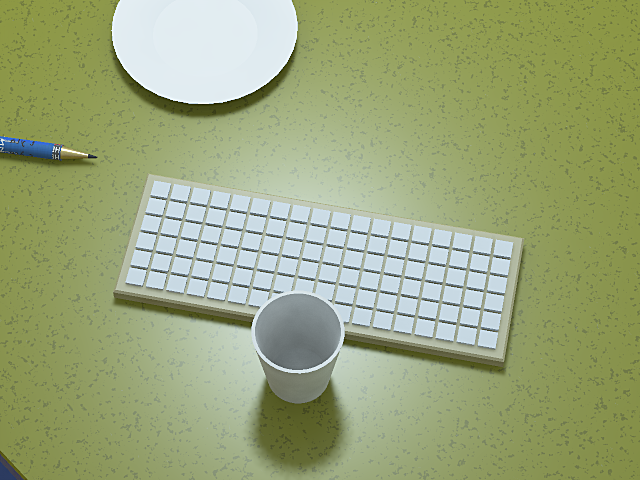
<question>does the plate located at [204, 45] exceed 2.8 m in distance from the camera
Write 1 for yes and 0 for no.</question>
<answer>0</answer>
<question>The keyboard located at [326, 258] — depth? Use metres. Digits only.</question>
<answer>1.70</answer>
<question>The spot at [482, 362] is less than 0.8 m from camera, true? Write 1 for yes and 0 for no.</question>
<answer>0</answer>
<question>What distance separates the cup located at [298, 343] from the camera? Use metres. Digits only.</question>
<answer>1.66</answer>
